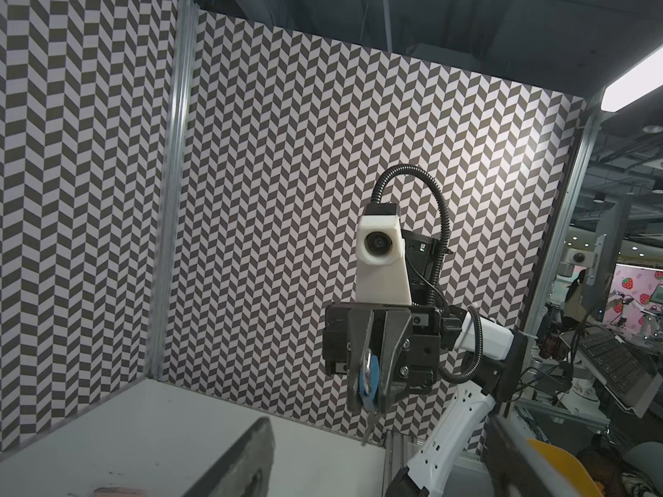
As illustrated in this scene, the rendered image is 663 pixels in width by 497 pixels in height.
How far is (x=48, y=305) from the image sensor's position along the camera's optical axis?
2.111ft

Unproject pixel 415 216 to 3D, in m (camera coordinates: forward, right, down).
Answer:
(0.708, 0.225, -0.075)

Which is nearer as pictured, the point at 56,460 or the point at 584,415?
the point at 56,460

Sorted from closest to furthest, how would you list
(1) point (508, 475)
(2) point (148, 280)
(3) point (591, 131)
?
1. (1) point (508, 475)
2. (3) point (591, 131)
3. (2) point (148, 280)

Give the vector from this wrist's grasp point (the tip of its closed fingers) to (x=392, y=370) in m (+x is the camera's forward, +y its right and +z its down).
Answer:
(0.076, 0.023, 0.013)

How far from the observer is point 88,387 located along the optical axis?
0.740 m

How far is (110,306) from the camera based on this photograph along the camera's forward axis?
29.84 inches

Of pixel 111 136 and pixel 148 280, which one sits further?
pixel 148 280

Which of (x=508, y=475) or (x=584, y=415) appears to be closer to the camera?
(x=508, y=475)

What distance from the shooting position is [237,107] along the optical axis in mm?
802

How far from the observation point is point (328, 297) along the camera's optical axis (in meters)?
0.782

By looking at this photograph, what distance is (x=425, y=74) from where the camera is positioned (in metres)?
0.680

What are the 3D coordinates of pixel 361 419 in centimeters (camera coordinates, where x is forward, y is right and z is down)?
(78.0, 9.1, 47.4)

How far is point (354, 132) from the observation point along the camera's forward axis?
734 mm

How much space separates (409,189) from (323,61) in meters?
0.362

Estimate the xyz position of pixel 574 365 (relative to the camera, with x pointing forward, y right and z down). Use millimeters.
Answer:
(417, 429, 193)

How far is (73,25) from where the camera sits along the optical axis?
60.9 cm

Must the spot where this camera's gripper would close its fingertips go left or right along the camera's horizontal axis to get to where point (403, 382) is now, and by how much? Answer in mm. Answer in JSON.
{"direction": "right", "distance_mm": 40}

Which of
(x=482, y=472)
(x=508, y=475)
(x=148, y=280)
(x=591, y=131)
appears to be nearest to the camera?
(x=508, y=475)

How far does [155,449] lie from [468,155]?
37.14 inches

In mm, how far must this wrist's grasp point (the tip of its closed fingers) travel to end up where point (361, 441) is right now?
755

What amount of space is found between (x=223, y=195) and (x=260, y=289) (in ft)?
0.859

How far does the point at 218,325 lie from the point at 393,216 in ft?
2.610

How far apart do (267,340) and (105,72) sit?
0.652 meters

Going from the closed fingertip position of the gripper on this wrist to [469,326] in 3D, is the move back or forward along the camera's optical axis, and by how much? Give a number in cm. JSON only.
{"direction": "forward", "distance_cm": 35.6}

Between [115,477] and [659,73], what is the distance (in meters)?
1.169

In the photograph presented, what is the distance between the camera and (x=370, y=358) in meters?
0.171
